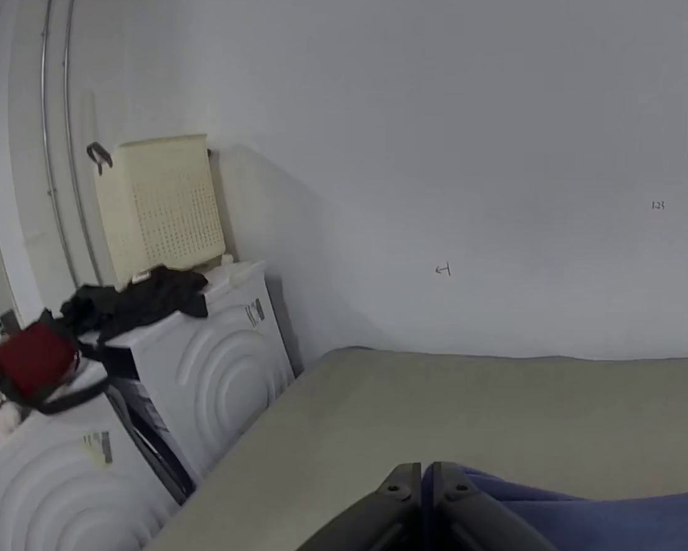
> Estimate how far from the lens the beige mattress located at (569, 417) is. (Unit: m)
About 0.656m
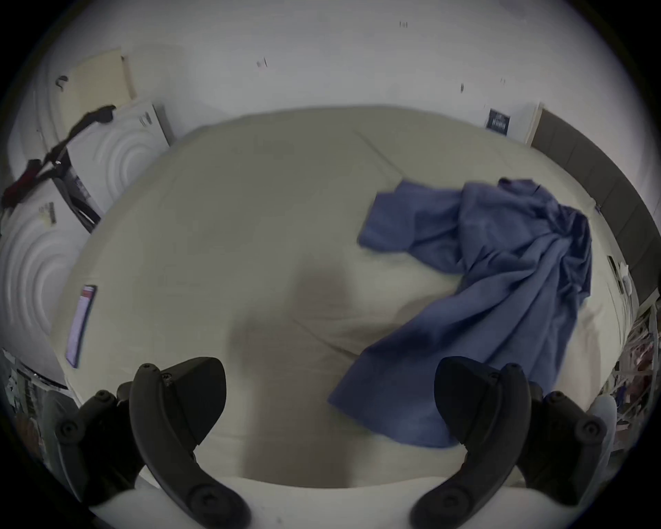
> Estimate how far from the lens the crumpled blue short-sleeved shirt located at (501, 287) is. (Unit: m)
About 0.141m
